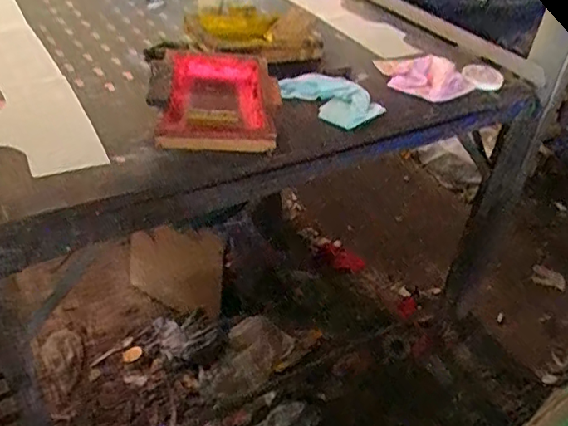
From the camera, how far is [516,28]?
8.340ft

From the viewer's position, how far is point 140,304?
201.6 cm

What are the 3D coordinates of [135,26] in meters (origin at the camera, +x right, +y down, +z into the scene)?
(-0.396, -0.500, 1.444)

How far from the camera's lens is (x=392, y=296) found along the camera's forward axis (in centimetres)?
196.3

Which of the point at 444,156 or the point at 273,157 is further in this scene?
the point at 444,156

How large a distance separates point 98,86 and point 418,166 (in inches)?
77.19

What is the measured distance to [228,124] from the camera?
3.169ft

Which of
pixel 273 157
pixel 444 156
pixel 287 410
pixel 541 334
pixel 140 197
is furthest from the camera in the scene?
pixel 444 156

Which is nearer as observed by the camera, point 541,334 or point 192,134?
point 192,134

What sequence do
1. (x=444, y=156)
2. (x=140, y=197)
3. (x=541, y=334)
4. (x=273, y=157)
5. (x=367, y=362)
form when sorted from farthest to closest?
(x=444, y=156) → (x=541, y=334) → (x=367, y=362) → (x=273, y=157) → (x=140, y=197)

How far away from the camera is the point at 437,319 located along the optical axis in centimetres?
195.7

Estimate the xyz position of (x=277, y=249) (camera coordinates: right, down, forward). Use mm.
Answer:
(-22, 130, 1923)

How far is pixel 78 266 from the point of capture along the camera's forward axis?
89.4 centimetres

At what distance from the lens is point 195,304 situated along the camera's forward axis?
201.6 cm

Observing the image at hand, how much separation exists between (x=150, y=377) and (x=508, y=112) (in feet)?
4.219

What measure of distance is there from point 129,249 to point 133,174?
105.9cm

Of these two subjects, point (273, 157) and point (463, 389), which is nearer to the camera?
point (273, 157)

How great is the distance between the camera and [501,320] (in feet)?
6.704

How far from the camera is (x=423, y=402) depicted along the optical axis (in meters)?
1.825

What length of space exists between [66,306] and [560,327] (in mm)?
1873

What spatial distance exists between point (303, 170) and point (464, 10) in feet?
6.518

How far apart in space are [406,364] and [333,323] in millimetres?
288

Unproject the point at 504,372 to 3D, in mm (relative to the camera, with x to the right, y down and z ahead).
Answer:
(781, 565, 1921)
